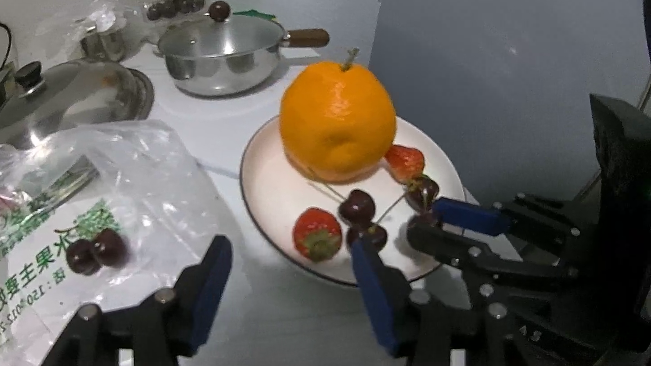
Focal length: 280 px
Can I get the width of the large orange at column 337, row 115? No need to be exact. -> around 0.09 meters
Could you estimate how far the wooden handle at column 300, row 38 is from the camera? No need to be exact. -> around 0.34 meters
Can you tell how far the large orange at column 337, row 115 is from the camera? No need to be exact. -> around 0.18 meters
